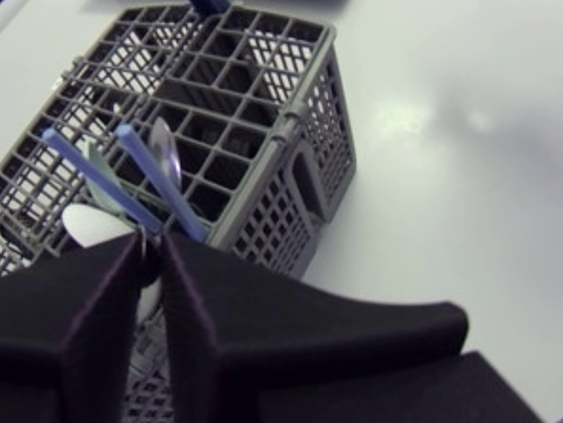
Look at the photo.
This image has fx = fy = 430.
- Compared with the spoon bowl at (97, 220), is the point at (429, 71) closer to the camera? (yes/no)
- No
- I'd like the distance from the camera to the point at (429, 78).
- 30.3 cm
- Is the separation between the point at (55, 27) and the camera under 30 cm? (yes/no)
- No
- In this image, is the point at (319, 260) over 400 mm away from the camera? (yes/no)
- No
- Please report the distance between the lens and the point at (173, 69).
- 19.8 cm
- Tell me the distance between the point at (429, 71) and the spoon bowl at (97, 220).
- 26.8 cm
